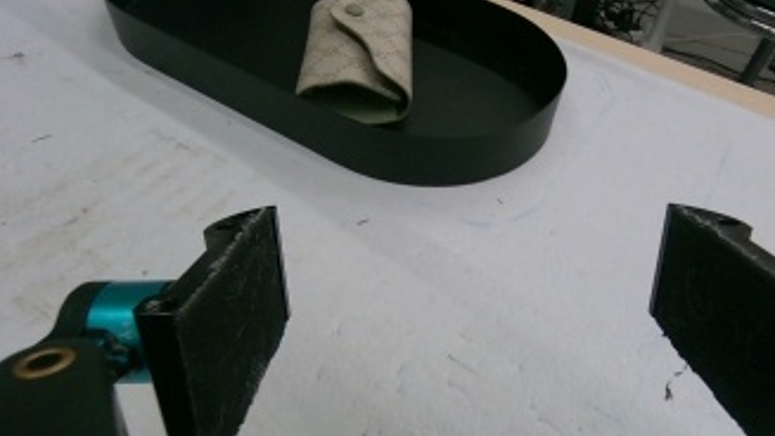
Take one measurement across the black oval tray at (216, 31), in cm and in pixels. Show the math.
Physical span ~ 21.0 cm
Edges: (183, 82), (562, 82)
Span in pixels = 562 - 183 = 379 px
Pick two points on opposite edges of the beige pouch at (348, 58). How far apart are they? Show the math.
Physical span ~ 5.7 cm
Edges: (304, 58), (411, 58)
Span in pixels = 411 - 304 = 107 px
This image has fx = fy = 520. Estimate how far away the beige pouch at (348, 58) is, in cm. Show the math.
Distance from the camera = focal length * physical span / span in pixels = 520 * 5.7 / 107 = 27.7 cm
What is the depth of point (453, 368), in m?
0.19
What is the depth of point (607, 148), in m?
0.29
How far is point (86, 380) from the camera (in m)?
0.06
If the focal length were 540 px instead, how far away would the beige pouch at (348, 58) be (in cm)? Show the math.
Distance from the camera = focal length * physical span / span in pixels = 540 * 5.7 / 107 = 28.8 cm
